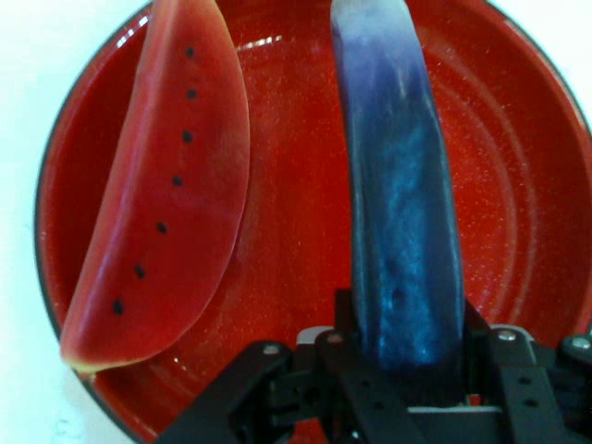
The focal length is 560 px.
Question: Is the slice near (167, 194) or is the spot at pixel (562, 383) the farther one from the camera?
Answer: The slice near (167, 194)

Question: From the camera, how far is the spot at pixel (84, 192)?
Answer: 251 millimetres

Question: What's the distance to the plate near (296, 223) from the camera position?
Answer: 267 millimetres

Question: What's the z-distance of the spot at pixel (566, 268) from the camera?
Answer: 243 millimetres

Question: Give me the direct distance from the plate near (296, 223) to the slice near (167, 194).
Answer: 77 millimetres

